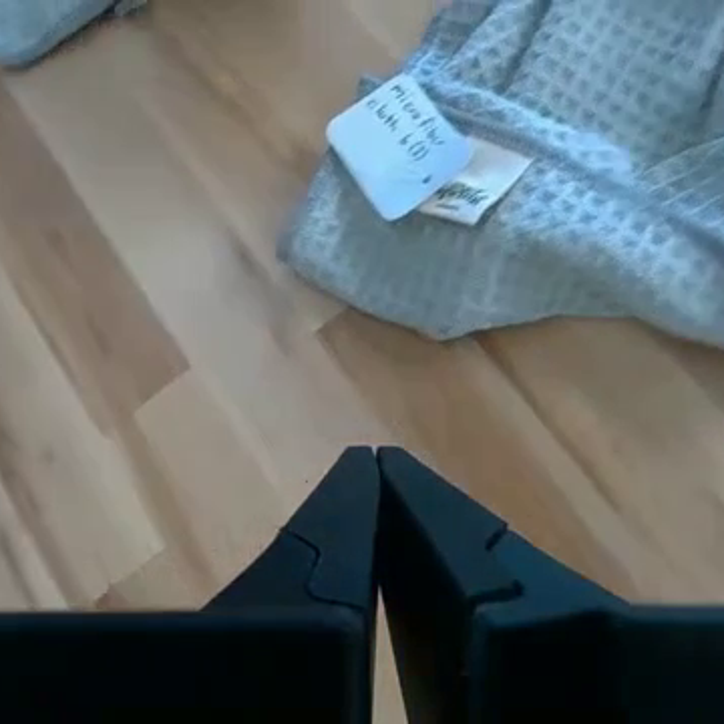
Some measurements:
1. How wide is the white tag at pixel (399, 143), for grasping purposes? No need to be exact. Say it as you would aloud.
Four centimetres
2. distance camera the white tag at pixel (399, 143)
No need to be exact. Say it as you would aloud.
Twenty-two centimetres
